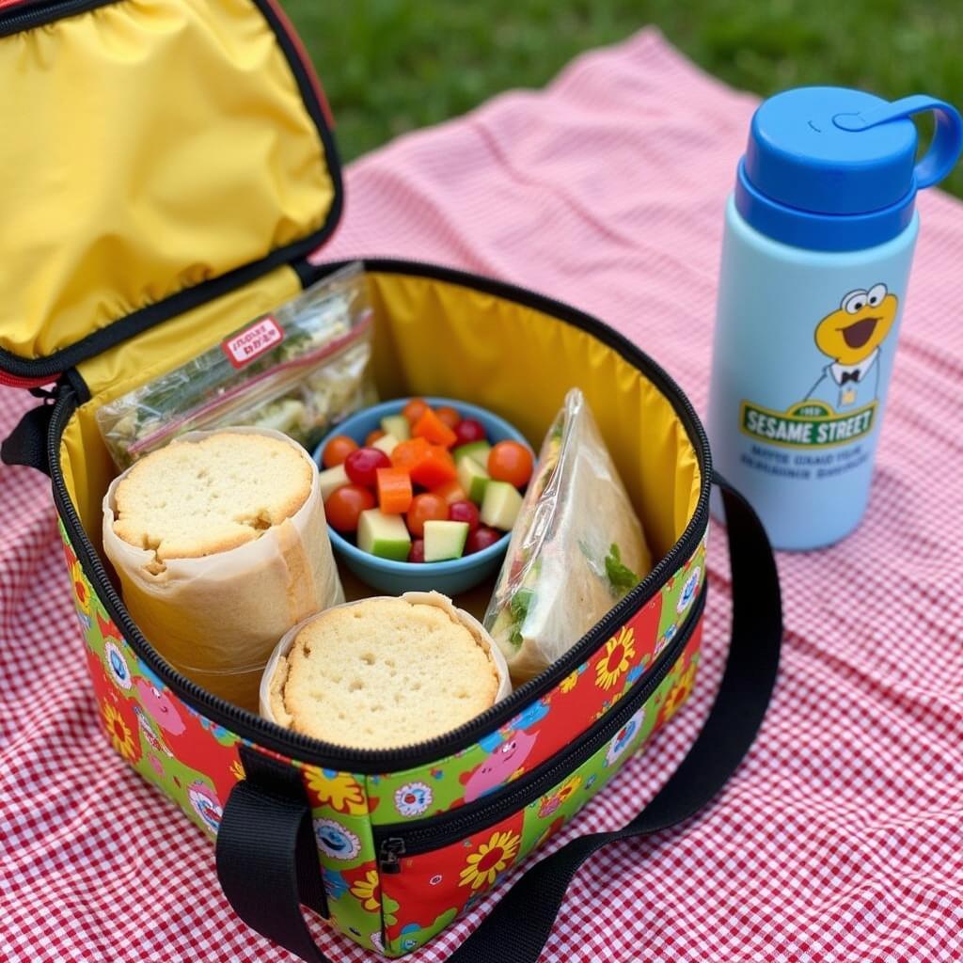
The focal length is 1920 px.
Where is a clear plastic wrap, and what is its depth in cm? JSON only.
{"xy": [565, 547], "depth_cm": 84.0}
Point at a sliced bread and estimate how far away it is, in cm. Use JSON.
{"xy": [386, 673], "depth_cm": 78.2}
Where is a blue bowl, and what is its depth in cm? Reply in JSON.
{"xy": [426, 570], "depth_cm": 87.5}
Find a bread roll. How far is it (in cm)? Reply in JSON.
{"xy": [221, 552], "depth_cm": 79.1}
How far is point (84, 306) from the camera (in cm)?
89.4
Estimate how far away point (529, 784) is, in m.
0.781
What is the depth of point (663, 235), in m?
1.217
